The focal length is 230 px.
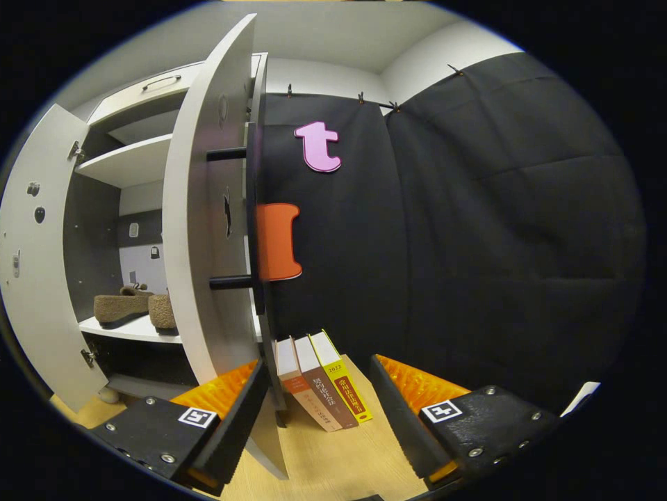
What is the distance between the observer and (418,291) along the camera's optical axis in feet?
3.185

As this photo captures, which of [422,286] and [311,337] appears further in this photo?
[422,286]

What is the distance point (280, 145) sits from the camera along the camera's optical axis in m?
0.874

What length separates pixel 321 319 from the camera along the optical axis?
0.850 m

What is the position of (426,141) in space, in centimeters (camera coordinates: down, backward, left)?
(-60.9, -91.3, -47.5)

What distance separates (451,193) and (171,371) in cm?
129.2

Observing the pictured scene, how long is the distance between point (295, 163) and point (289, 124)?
26.6cm

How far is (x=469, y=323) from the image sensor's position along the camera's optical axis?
747 mm

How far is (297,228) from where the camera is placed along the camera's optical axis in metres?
0.855

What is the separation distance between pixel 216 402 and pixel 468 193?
991 mm

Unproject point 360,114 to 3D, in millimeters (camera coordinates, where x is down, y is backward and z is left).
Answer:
(-872, -1037, -175)

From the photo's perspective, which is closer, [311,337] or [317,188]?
[311,337]

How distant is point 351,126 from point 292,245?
778mm

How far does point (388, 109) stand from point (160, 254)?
1.516 meters

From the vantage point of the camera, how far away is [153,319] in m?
0.303

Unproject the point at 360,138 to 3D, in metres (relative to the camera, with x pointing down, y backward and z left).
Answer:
(-0.649, -1.000, -0.152)

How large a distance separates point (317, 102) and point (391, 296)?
1187 mm

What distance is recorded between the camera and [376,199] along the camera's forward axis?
0.974 m

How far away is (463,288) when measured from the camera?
2.605ft

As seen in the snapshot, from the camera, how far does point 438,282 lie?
0.898 meters

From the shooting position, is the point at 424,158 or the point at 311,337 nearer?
the point at 311,337
